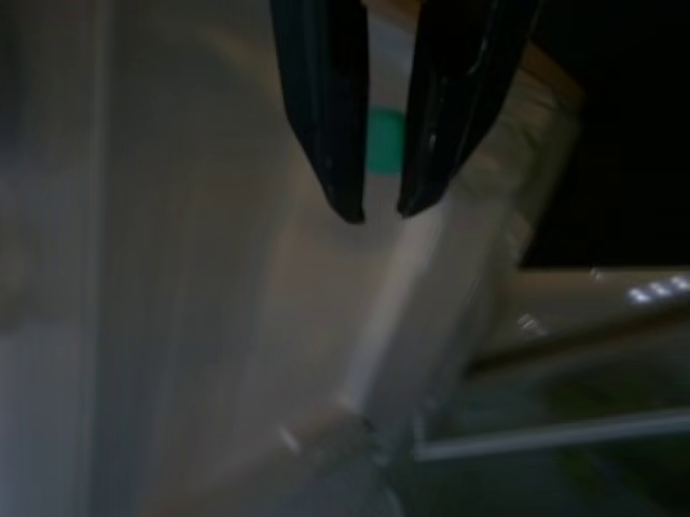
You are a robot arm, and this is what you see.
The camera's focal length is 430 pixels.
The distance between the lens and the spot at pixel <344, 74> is 3 in.
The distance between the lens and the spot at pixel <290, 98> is 3 in.
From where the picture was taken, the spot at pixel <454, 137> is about 3 in away.
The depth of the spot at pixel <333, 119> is 3 in.
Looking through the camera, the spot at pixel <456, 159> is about 3 in away.
